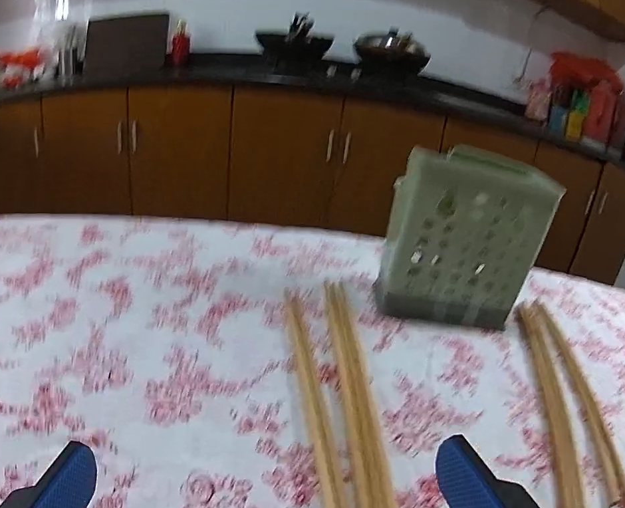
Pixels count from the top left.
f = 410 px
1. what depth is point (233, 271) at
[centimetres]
37 cm
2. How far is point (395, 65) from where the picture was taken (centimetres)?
151 cm
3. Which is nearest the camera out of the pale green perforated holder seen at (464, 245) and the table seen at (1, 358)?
the table
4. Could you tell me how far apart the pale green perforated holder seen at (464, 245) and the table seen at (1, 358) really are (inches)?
14 in
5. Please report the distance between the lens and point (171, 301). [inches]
13 in
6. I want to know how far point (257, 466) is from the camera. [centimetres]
19 cm
